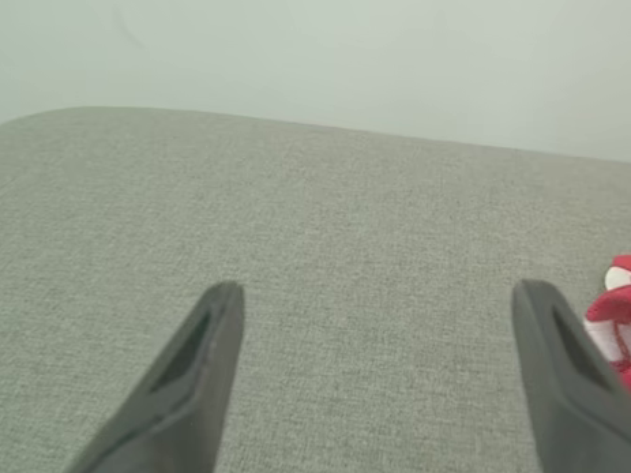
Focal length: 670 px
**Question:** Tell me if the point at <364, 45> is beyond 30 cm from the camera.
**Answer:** Yes

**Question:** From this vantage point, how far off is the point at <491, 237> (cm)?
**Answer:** Approximately 33.7 cm

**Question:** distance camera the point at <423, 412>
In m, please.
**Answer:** Approximately 0.236 m

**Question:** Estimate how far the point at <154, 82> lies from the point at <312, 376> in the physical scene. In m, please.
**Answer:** Approximately 0.503 m

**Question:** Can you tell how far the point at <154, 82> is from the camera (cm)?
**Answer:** Approximately 68.1 cm

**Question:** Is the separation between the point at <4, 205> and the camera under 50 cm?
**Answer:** Yes

